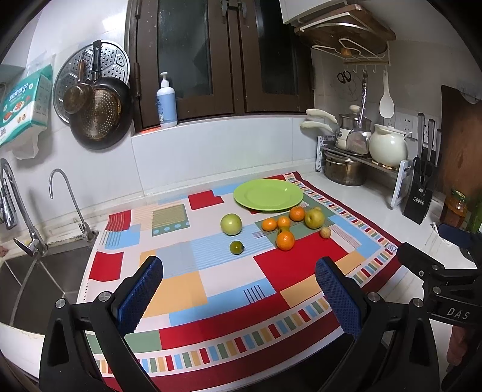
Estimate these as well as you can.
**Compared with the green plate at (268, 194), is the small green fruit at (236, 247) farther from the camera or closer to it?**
closer

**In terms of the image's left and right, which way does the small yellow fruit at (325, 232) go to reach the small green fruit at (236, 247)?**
left

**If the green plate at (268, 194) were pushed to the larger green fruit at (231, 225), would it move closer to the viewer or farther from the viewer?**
closer

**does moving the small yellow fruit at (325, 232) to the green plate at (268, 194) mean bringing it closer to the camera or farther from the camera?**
farther

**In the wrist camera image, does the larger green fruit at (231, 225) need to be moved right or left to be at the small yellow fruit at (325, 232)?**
right

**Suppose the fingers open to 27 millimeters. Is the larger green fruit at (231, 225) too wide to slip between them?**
yep

